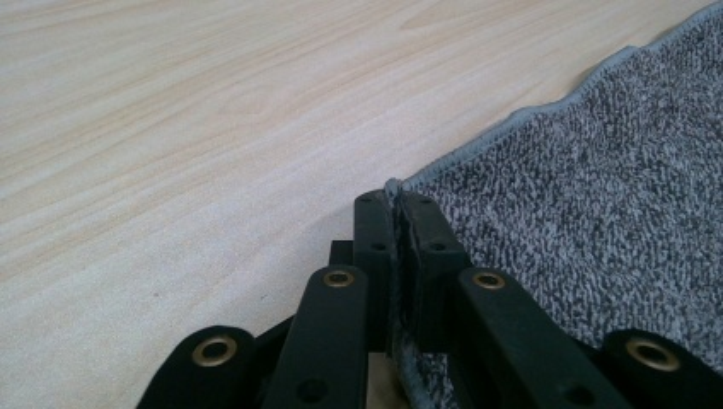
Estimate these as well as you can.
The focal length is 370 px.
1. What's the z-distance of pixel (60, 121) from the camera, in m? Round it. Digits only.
0.12
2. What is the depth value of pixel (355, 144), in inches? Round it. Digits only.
5
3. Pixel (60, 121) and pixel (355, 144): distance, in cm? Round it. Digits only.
10
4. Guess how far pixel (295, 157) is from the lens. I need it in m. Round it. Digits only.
0.13
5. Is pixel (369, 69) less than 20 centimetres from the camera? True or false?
true
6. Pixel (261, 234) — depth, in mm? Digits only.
113
